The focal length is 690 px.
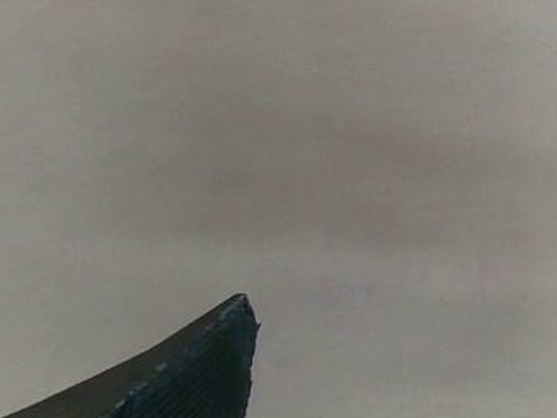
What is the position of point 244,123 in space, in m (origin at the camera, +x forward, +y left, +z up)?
(0.192, 0.008, 0.023)

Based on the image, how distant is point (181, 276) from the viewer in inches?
8.22

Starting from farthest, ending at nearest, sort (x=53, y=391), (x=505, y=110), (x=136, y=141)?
(x=53, y=391)
(x=136, y=141)
(x=505, y=110)

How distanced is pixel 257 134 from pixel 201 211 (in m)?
0.028

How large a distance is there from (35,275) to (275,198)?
0.243 ft

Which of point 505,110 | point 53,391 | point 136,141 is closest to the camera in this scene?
point 505,110

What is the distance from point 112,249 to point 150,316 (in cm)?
2.3

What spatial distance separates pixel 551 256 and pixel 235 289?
9.2 cm

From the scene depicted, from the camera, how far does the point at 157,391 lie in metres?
0.098

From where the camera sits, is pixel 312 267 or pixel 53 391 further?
pixel 53 391

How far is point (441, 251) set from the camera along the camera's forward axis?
19.2 centimetres

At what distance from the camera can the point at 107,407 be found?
91 millimetres

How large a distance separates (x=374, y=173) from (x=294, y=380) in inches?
2.73

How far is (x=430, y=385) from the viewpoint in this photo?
0.671 feet

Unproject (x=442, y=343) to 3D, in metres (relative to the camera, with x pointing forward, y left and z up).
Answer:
(0.200, -0.049, -0.040)

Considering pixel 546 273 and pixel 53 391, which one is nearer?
pixel 546 273

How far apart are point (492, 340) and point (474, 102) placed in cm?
7.1

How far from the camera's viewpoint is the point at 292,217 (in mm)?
198

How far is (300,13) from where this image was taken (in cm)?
18.0

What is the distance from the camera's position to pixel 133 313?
0.705ft

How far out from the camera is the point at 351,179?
0.191m

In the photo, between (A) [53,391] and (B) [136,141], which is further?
(A) [53,391]

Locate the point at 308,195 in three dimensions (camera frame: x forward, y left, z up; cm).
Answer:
(19.5, -0.9, 0.4)
